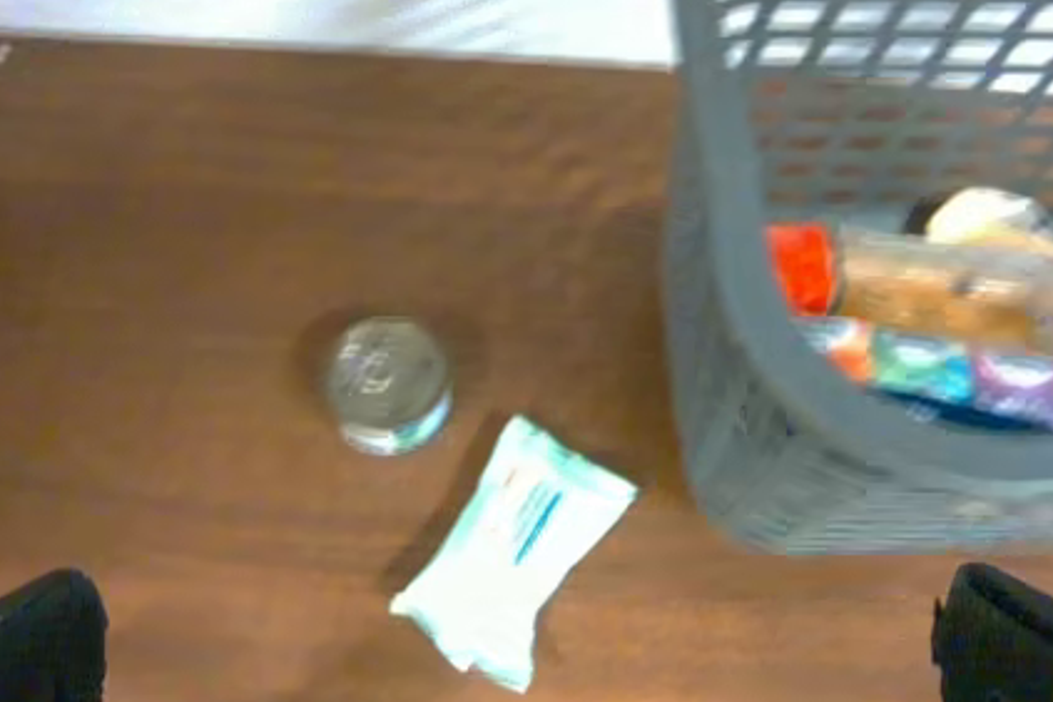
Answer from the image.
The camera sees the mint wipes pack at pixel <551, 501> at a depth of 45.3 cm.
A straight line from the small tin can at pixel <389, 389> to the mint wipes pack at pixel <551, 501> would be 11.6 cm long.
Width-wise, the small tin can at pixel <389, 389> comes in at 7.2 cm.
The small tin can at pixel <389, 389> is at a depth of 47.7 cm.
